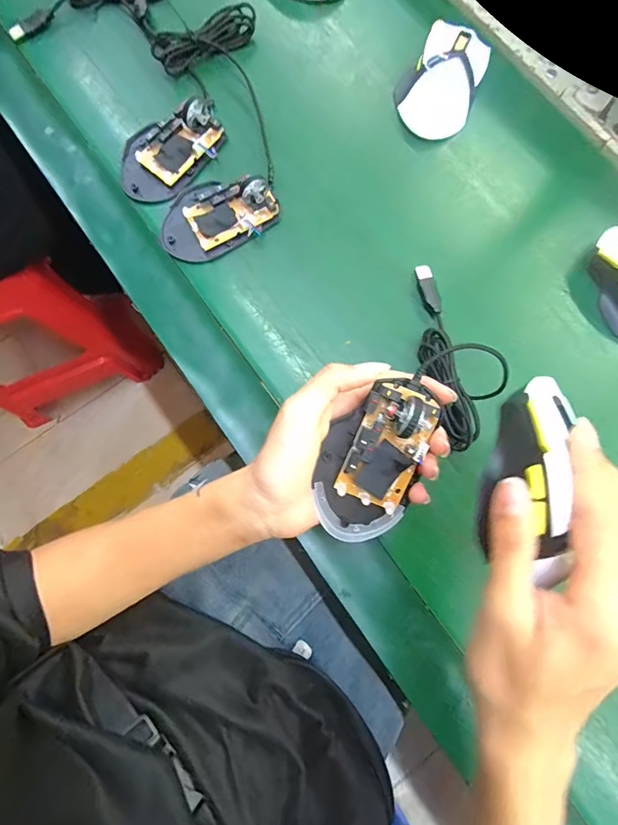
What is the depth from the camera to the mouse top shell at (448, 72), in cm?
38.9
